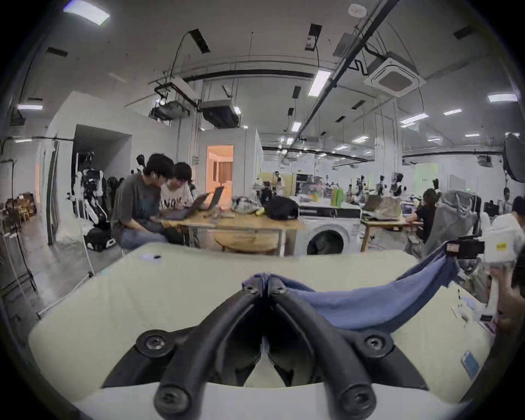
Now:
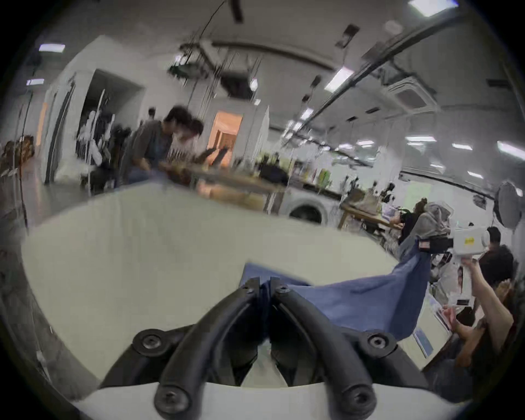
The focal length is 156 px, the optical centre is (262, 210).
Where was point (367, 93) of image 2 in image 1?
[351, 89]
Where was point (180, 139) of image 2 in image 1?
[169, 186]
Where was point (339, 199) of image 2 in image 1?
[358, 216]
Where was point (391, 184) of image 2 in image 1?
[399, 175]
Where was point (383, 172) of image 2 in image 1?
[386, 163]
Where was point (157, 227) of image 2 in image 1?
[151, 325]
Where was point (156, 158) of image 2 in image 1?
[147, 215]
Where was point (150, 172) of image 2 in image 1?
[143, 233]
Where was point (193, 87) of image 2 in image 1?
[178, 126]
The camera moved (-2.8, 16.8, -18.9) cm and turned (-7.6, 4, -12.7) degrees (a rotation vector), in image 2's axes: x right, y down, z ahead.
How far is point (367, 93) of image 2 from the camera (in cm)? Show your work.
Match in image 1: (351, 89)
Lens distortion: too large to triangulate
Estimated depth ≈ 425.7 cm
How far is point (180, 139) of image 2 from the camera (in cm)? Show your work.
Match in image 1: (169, 186)
Lens distortion: too large to triangulate
Estimated depth ≈ 145.9 cm
